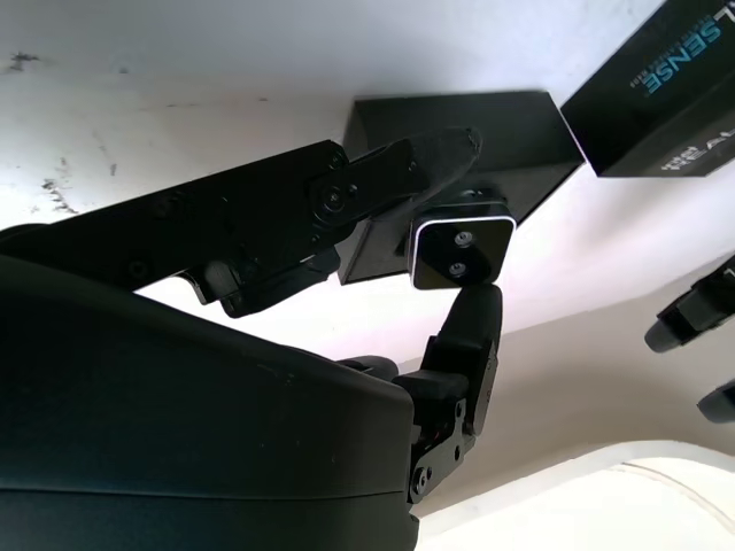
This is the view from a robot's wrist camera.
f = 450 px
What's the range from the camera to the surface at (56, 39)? 4.4in
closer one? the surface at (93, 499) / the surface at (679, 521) the surface at (93, 499)
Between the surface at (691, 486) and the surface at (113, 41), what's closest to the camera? the surface at (113, 41)
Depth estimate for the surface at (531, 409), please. 37.1in
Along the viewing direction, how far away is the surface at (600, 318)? 39.7in
